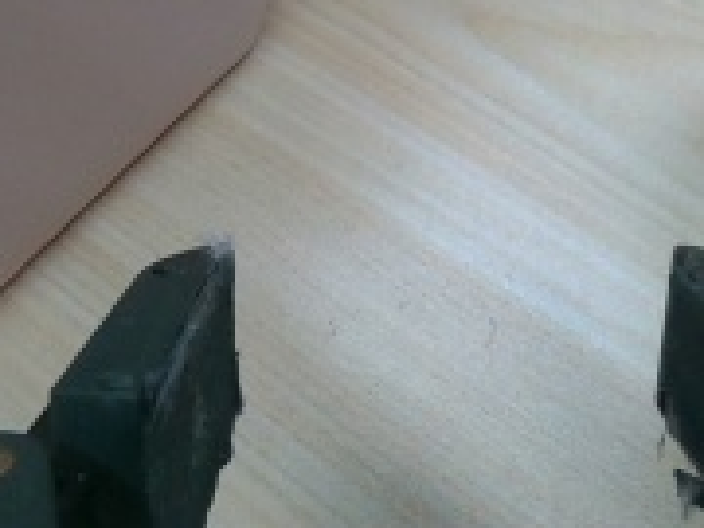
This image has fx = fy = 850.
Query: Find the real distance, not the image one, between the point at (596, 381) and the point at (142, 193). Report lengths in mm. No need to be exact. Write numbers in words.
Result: ninety-four millimetres
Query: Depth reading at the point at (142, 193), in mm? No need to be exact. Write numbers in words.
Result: one hundred seventy-one millimetres
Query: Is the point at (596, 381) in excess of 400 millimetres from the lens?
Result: no
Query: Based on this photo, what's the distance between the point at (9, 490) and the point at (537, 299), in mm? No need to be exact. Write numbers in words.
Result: one hundred twelve millimetres
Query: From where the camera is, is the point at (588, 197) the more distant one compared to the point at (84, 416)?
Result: yes
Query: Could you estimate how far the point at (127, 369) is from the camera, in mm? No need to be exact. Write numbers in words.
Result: seventy-three millimetres
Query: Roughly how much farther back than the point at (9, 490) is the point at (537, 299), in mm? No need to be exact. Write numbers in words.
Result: ninety-four millimetres
